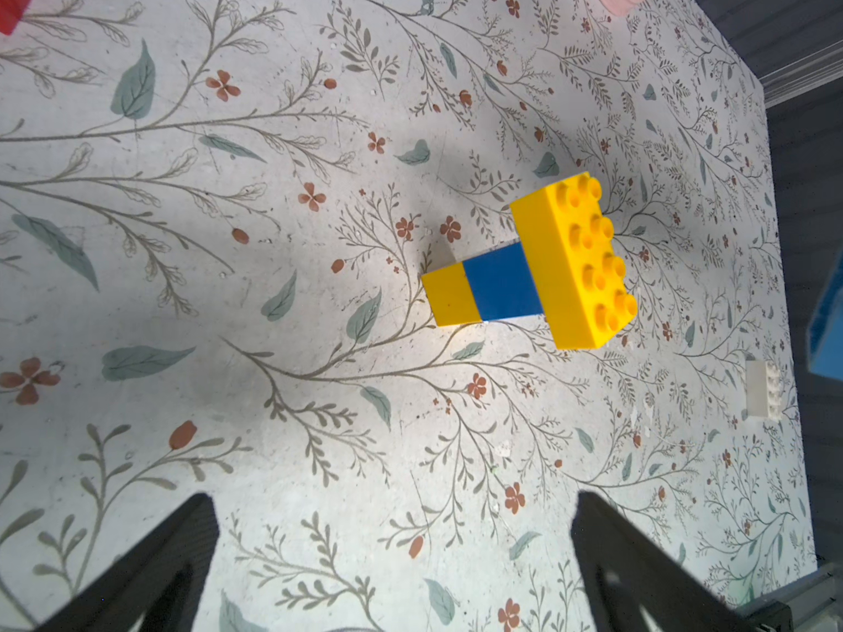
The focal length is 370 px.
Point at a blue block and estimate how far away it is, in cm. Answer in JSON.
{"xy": [497, 271], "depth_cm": 17.3}
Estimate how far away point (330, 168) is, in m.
0.203
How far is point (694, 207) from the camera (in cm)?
43.7
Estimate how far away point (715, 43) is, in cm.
54.3
